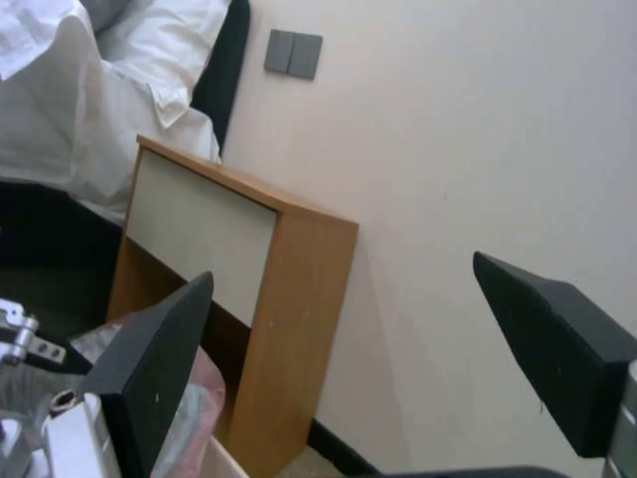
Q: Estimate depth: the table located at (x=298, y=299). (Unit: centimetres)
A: Maybe 60.3 centimetres.
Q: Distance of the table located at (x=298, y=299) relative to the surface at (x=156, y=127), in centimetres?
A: About 48.4 centimetres apart.
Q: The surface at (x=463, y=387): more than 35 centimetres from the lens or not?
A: yes
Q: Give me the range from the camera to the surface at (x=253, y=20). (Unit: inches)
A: 37.8 inches from the camera.
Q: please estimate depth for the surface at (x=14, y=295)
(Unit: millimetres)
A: About 611 millimetres.
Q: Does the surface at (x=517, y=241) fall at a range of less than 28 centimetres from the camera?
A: no
